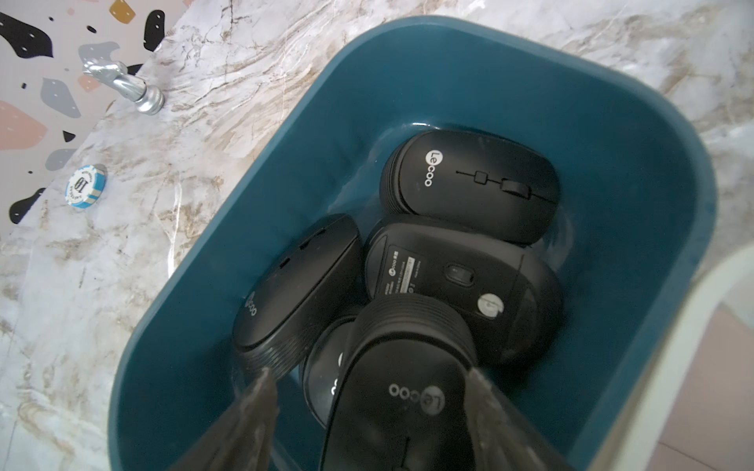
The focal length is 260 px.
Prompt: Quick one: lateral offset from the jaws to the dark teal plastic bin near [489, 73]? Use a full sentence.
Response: To line the gripper up with the dark teal plastic bin near [489, 73], it needs to move 56 mm right.

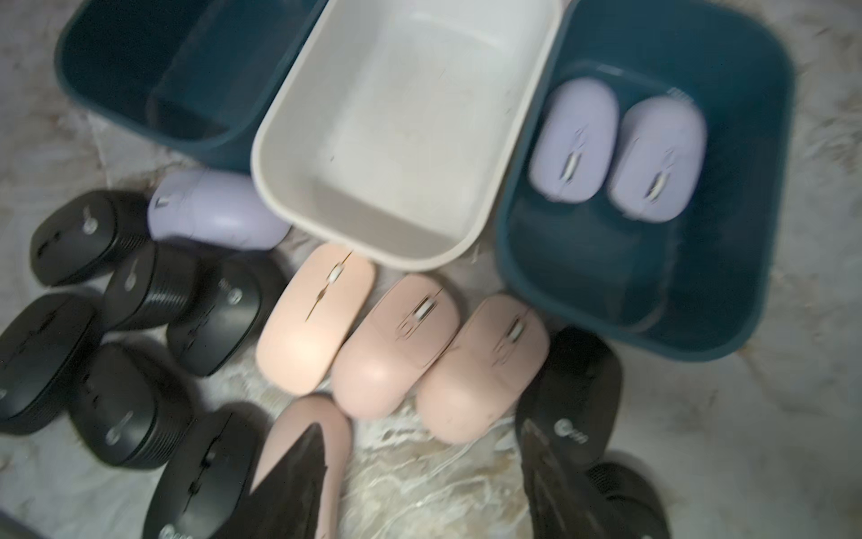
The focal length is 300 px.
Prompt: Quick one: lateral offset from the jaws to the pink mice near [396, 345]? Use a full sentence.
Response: To line the gripper up with the pink mice near [396, 345], it needs to move 20 mm left.

